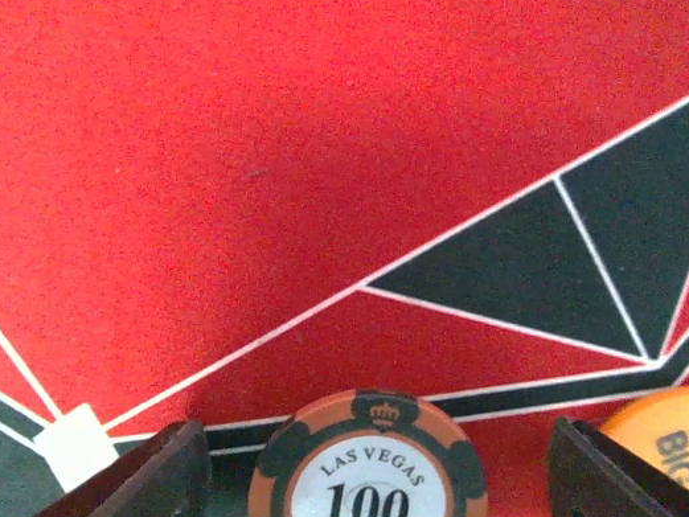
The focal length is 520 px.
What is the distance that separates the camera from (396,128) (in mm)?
89

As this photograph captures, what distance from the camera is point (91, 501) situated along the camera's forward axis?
64 millimetres

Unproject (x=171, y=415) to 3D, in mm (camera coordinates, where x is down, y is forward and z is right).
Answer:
(29, 96, -32)

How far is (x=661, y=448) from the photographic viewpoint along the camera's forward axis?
0.304ft

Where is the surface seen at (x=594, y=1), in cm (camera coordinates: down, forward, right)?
(-4.4, 8.6, 4.3)

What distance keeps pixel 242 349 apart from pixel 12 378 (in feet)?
0.138

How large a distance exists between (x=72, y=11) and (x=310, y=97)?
1.61 inches

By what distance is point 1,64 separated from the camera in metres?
0.088

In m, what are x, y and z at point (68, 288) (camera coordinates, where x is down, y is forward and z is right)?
(0.005, 0.093, -0.049)

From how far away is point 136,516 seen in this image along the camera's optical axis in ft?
0.229

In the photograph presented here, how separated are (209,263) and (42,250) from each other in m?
0.029

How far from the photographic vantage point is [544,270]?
9.2 cm

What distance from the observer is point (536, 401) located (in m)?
0.096

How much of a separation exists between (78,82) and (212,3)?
26mm

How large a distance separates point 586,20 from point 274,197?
0.062 meters

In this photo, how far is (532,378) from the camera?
0.095 metres

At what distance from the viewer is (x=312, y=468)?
8.3 centimetres
